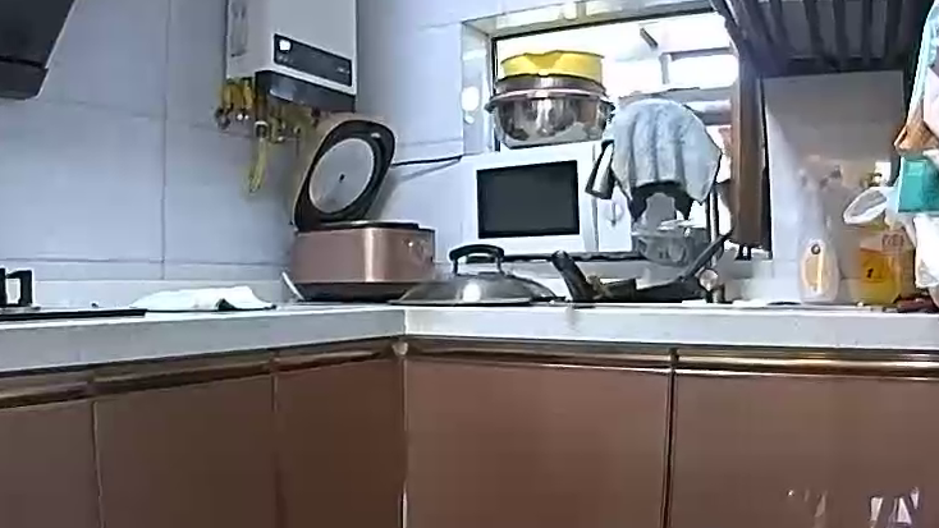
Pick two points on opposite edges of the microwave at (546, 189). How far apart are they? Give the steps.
Actual span: about 24.2 cm
Edge pixels: (544, 145), (550, 254)
Span in the image = sqrt((550 - 544)^2 + (254 - 145)^2) = 109 px
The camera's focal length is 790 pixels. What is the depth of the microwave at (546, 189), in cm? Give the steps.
Depth = focal length * actual span / span in the image = 790 * 24.2 / 109 = 175.4 cm
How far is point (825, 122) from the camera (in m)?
1.341
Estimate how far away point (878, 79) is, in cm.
126.5
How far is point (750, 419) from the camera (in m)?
0.963
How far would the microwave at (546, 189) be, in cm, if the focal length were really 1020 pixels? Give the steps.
Depth = focal length * actual span / span in the image = 1020 * 24.2 / 109 = 226.5 cm
